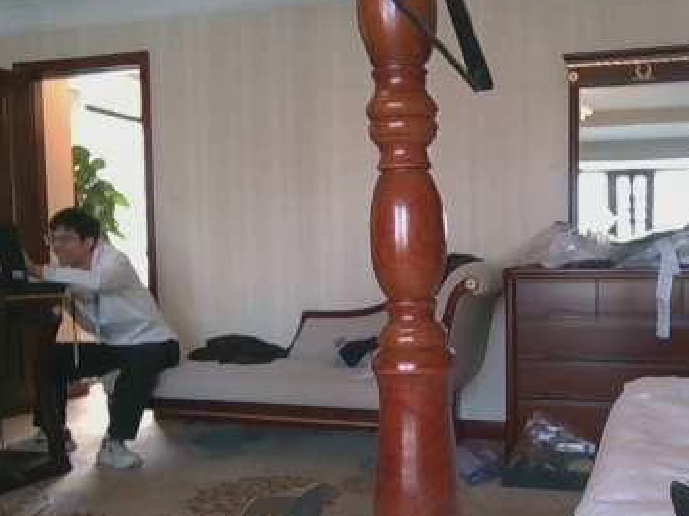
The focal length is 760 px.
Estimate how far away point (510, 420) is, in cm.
342.6
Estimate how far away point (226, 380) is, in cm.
350.6
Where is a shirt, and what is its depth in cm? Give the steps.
Pixel: (116, 309)
Edge pixels: (79, 324), (140, 284)
Span in the image = √((140 − 79)² + (324 − 284)²) = 73 px
Actual span ≈ 32.6 cm
Depth = focal length × actual span ÷ span in the image = 760 × 32.6 ÷ 73 = 339.4 cm
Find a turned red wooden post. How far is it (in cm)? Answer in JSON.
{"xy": [414, 482], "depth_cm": 79.2}
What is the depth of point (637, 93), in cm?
358.5
